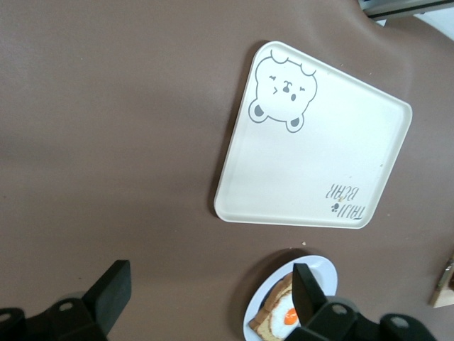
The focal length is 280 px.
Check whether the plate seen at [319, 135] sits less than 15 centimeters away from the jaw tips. no
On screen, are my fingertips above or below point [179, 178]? below
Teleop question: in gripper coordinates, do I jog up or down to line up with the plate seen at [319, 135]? up
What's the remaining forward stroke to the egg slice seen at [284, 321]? ~32.1 centimeters
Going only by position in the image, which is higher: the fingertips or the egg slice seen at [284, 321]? the fingertips
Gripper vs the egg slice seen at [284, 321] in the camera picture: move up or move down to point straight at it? down
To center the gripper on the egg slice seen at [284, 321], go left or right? right
